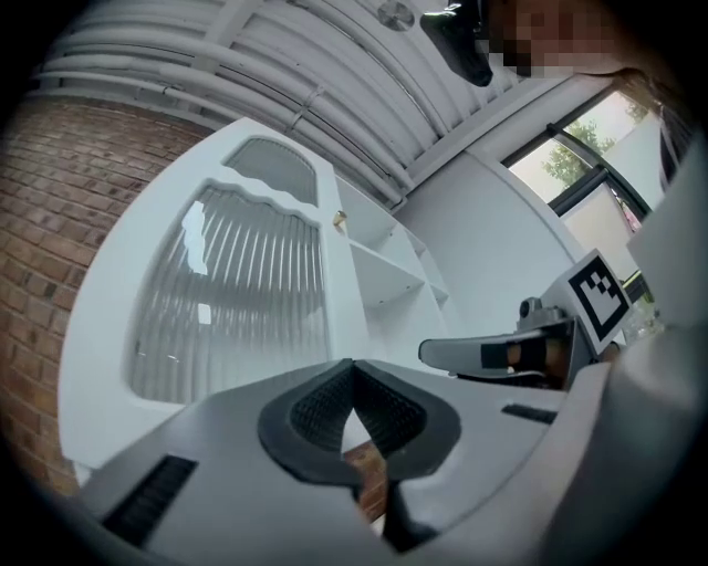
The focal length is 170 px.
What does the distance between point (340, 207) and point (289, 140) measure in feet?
0.898

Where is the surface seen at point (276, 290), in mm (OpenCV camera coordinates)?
(-88, 11, 180)

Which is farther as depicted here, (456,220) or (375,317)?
(456,220)

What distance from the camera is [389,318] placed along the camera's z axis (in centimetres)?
65.5

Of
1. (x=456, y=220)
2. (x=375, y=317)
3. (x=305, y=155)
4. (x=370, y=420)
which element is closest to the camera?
(x=370, y=420)

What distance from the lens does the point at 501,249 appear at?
873 mm

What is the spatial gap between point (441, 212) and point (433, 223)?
0.399ft

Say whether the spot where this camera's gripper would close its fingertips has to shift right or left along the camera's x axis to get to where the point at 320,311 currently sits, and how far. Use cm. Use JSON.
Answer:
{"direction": "left", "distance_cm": 4.8}

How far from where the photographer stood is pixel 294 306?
18.5 cm

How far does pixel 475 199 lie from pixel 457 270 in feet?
1.954

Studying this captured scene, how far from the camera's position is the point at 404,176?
45.11 inches

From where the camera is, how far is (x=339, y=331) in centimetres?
19.3

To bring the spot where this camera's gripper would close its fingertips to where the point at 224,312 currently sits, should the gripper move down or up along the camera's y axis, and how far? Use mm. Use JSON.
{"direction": "up", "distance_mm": 24}

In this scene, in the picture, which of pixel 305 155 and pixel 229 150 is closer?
pixel 229 150

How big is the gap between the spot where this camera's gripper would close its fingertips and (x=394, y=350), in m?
0.563

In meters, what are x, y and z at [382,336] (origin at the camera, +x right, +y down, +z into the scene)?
(0.117, 0.226, 0.652)

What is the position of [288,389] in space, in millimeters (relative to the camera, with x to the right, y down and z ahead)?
(-31, 51, 68)

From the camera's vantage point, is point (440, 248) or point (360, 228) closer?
point (360, 228)

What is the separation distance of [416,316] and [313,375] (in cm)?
56.4

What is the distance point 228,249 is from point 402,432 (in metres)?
0.218

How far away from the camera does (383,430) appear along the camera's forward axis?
74 mm

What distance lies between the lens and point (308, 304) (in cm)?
19.6

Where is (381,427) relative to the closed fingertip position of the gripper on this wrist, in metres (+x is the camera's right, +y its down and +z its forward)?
(0.008, 0.030, -0.033)

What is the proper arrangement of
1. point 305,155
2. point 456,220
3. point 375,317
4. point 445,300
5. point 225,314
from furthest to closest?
point 456,220 → point 445,300 → point 375,317 → point 305,155 → point 225,314

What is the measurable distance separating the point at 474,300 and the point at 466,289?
94 millimetres

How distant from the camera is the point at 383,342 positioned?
64.0 cm

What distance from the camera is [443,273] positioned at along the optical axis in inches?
45.60
